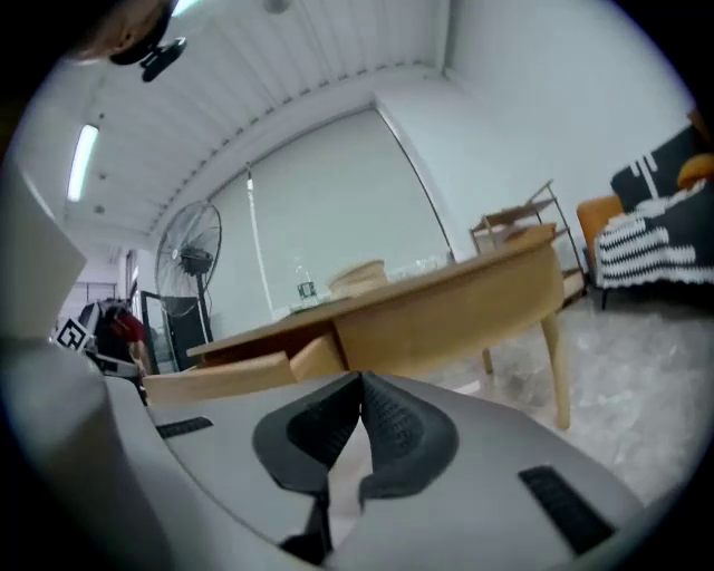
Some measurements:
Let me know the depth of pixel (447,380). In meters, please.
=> 0.687 meters
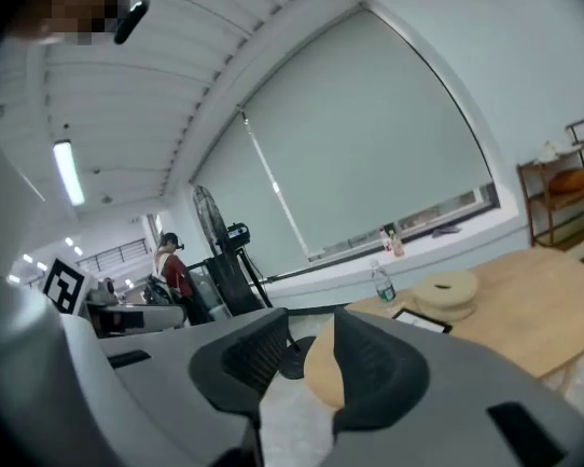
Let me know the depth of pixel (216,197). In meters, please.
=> 2.552 meters
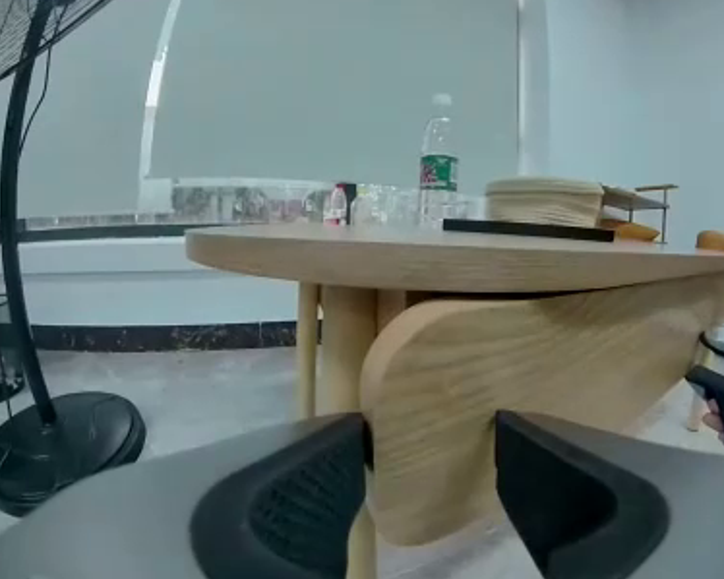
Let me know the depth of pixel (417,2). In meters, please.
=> 1.121 meters
